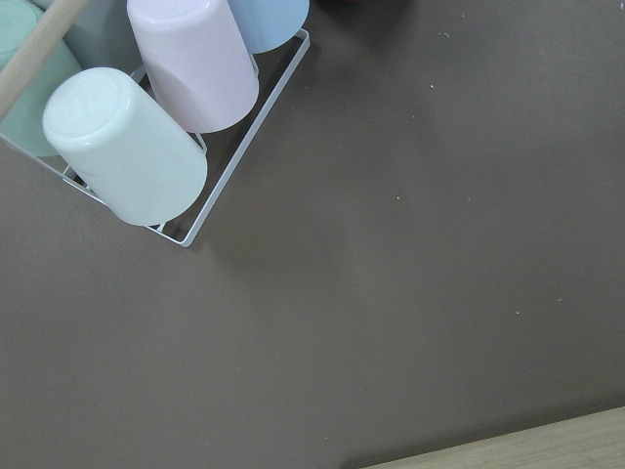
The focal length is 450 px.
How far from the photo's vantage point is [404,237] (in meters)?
0.38

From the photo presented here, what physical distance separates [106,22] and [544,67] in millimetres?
364

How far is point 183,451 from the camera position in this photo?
0.36 m

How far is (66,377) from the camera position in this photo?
1.234ft

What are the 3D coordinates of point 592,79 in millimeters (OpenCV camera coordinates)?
(250, -141, 405)

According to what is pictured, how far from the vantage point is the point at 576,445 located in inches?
12.87

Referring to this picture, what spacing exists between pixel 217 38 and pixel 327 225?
0.573 ft

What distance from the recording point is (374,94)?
0.41 m

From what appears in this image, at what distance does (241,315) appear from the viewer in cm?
37.8

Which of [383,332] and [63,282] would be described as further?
[63,282]

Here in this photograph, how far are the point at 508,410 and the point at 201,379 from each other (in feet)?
0.80

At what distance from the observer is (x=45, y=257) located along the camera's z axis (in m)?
0.40

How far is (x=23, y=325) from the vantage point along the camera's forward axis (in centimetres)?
38.8

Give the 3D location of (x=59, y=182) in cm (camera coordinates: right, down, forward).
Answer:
(-23.2, -5.0, 41.5)

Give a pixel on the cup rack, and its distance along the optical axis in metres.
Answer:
(213, 200), 0.400 metres

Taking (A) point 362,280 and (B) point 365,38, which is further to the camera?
(B) point 365,38

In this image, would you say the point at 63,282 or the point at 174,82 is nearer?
the point at 174,82

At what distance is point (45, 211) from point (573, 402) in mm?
471
